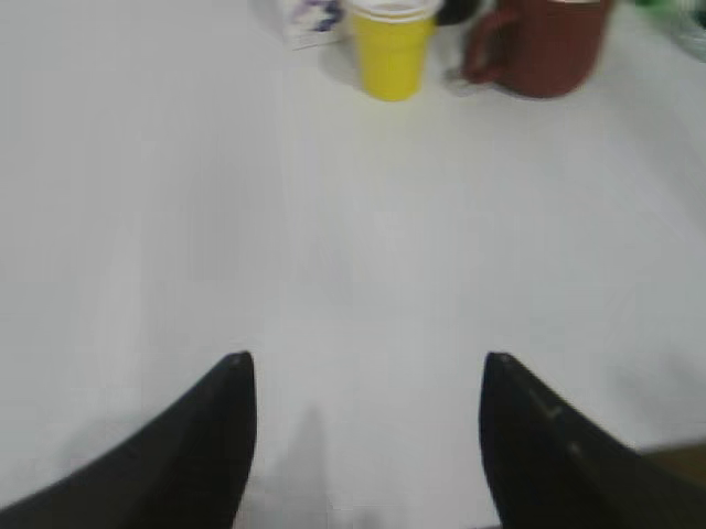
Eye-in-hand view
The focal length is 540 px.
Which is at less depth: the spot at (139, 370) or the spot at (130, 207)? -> spot at (139, 370)
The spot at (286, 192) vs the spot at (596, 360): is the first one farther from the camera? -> Yes.
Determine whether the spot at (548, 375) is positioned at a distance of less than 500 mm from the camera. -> Yes.
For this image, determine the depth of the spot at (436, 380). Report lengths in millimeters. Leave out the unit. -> 292
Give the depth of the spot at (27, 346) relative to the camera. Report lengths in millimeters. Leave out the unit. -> 304
